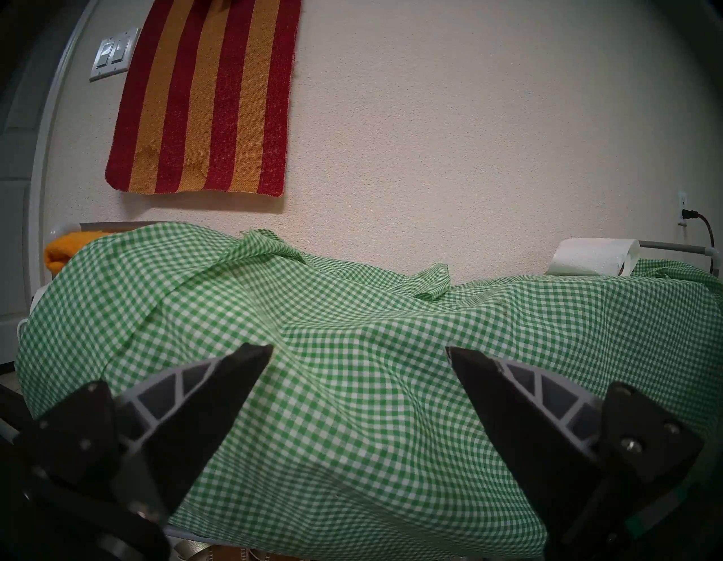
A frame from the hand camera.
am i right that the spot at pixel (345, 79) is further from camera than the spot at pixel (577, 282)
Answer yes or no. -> yes
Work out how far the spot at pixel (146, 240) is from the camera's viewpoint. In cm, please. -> around 17.7 centimeters
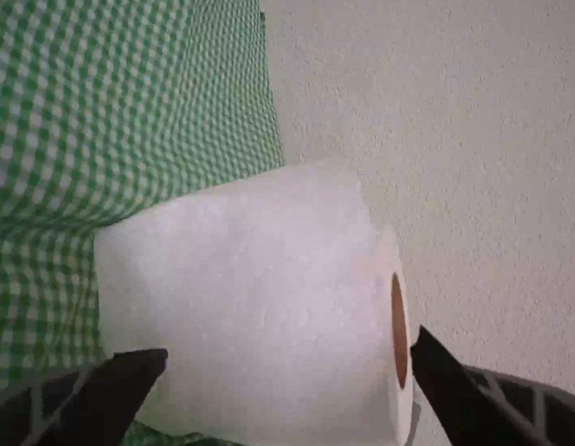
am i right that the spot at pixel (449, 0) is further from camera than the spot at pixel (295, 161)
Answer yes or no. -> no
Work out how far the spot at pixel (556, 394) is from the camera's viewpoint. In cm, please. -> around 7.1 centimeters
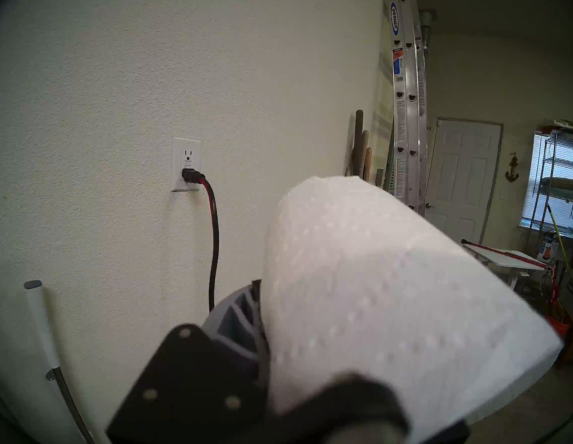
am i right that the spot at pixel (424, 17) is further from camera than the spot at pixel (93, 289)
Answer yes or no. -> yes
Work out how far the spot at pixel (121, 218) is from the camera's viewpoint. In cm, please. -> around 43.3 centimeters
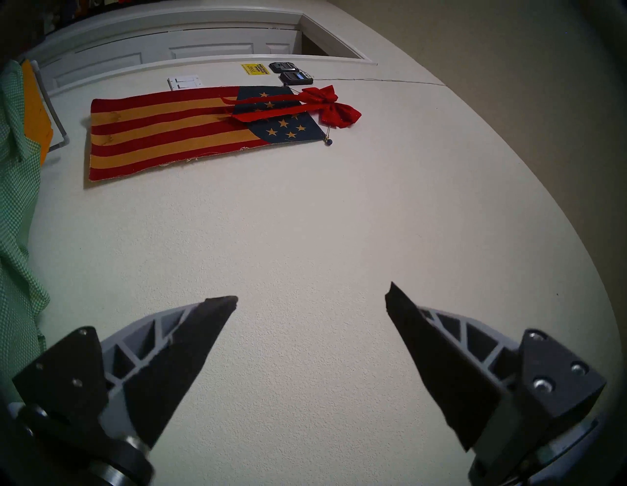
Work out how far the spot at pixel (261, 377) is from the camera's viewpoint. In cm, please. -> around 43.1 centimeters
